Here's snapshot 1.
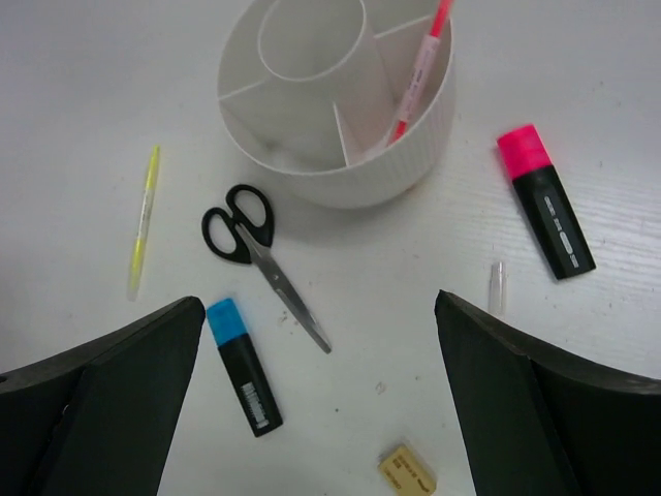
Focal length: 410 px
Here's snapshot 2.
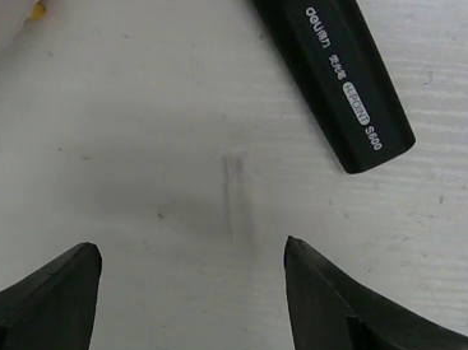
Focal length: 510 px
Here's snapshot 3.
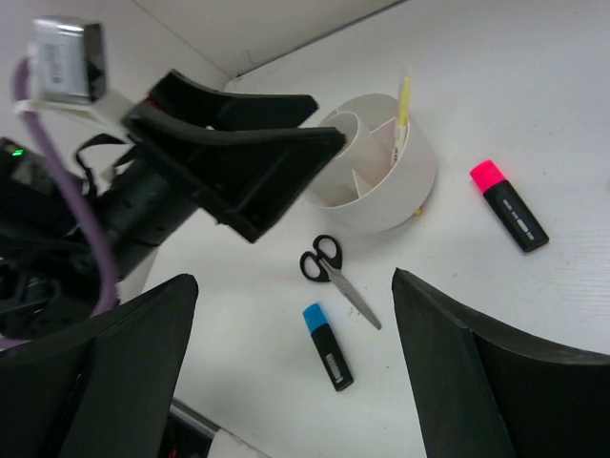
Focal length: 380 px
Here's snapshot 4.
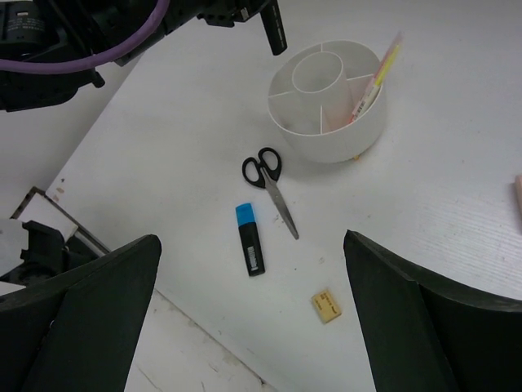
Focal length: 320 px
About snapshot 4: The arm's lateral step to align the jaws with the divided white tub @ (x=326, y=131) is 85 mm to the right.
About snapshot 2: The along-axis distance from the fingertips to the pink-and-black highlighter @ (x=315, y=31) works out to 49 mm.
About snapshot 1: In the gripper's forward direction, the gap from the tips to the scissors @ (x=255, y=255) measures 128 mm.
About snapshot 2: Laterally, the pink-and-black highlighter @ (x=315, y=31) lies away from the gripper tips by 37 mm to the right.
